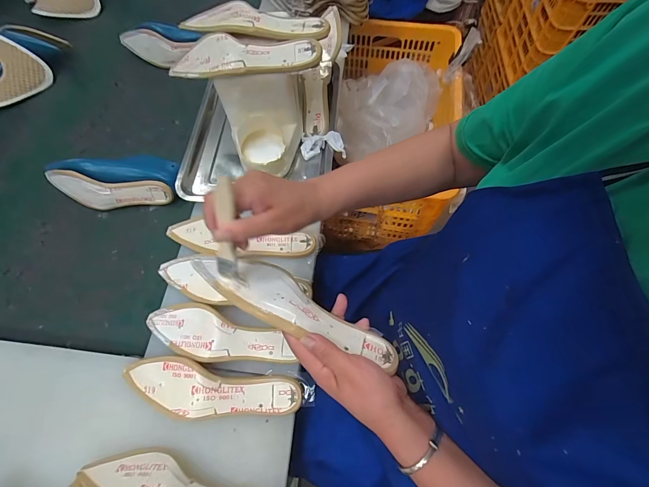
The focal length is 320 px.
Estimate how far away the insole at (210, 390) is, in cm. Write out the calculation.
Edges: (124, 372), (300, 407)
Real size ≈ 25.6 cm
Size in the image = √((300 − 124)² + (407 − 372)²) = 179 px
Distance = focal length × real size ÷ size in the image = 320 × 25.6 ÷ 179 = 45.8 cm
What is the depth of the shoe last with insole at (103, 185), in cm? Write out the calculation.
Edges: (44, 174), (179, 167)
Real size ≈ 27.7 cm
Size in the image = √((179 − 44)² + (174 − 167)²) = 135 px
Distance = focal length × real size ÷ size in the image = 320 × 27.7 ÷ 135 = 65.7 cm
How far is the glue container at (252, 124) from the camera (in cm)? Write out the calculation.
Edges: (272, 73), (273, 175)
Real size ≈ 17.9 cm
Size in the image = √((273 − 272)² + (175 − 73)²) = 102 px
Distance = focal length × real size ÷ size in the image = 320 × 17.9 ÷ 102 = 56.2 cm
